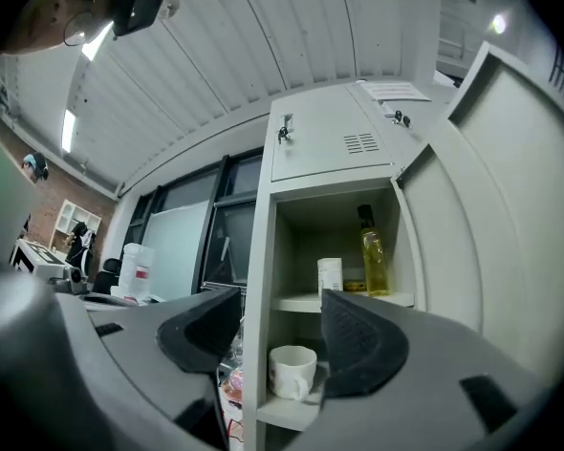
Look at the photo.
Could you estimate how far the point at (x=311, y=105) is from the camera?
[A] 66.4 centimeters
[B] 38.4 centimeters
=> [B] 38.4 centimeters
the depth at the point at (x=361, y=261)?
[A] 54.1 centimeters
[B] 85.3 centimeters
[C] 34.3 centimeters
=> [A] 54.1 centimeters
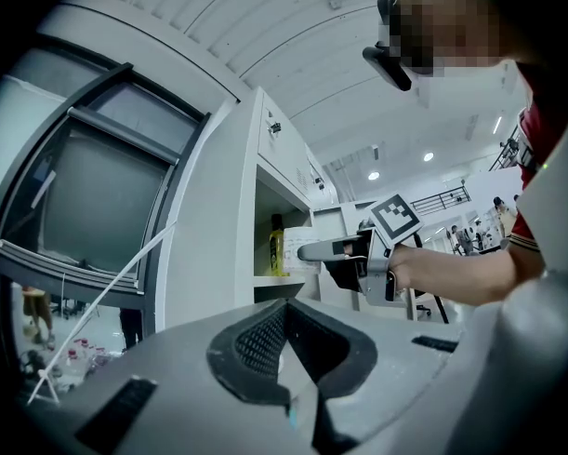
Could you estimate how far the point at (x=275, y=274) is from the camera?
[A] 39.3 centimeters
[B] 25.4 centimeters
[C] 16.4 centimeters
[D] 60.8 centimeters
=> [A] 39.3 centimeters
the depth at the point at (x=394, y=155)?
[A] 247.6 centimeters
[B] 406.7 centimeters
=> [B] 406.7 centimeters
